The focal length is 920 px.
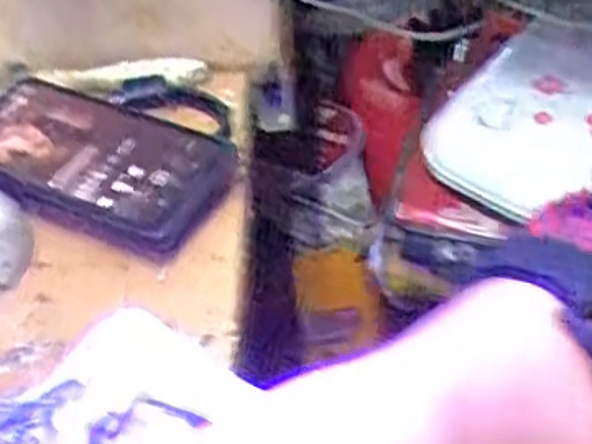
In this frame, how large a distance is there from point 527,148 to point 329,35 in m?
0.40

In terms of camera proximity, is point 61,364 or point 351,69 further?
point 351,69

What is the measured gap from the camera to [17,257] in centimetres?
46.1

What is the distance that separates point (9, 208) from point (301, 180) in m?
0.54

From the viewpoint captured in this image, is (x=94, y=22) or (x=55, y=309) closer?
(x=55, y=309)

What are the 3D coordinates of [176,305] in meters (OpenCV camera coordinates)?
(-0.057, 0.039, 0.438)

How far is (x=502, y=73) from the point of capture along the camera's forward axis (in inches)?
31.15

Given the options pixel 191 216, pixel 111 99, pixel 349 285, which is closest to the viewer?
pixel 191 216

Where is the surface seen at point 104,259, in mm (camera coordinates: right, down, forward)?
(-96, 19, 464)

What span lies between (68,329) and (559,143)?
431mm

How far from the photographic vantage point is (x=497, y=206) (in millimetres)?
688

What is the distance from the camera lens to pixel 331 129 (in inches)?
41.38

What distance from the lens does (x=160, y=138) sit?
19.31 inches

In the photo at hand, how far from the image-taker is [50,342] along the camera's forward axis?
431mm

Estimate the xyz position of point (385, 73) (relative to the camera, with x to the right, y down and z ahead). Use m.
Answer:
(0.108, -0.178, 1.113)

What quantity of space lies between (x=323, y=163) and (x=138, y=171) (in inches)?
21.67

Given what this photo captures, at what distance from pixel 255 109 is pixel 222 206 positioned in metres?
0.14

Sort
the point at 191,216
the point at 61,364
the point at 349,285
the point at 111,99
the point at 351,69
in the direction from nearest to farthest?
the point at 61,364
the point at 191,216
the point at 111,99
the point at 349,285
the point at 351,69

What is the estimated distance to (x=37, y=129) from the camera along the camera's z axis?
51.3 centimetres

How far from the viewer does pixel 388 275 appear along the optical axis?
72.9 centimetres

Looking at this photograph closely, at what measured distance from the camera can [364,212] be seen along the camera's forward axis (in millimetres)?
970

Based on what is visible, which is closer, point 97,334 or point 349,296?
point 97,334

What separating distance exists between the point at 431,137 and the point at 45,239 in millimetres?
376
